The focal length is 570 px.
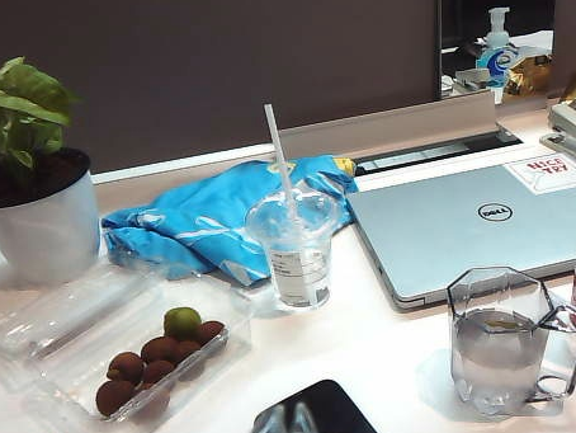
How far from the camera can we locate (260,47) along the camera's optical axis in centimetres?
85.4

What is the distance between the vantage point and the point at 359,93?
91.7 cm

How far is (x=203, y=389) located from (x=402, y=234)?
281 millimetres

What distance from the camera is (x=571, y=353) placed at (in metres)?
0.508

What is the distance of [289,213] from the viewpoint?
0.573 metres

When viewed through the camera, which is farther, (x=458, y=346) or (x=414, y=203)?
(x=414, y=203)

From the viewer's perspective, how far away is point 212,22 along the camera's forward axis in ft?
2.702

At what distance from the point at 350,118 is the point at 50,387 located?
571 millimetres

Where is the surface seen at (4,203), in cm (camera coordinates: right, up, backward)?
(-29.5, 1.4, -63.9)

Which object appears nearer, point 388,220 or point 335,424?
point 335,424

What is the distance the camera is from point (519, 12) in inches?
34.96

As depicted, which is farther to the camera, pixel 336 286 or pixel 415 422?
pixel 336 286

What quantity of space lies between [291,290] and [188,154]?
0.410m

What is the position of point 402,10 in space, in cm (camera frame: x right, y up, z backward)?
(17.4, 31.3, -85.7)

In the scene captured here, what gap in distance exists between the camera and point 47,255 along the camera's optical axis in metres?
0.683

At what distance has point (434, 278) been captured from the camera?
1.949 ft

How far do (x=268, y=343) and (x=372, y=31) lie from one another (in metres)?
0.522
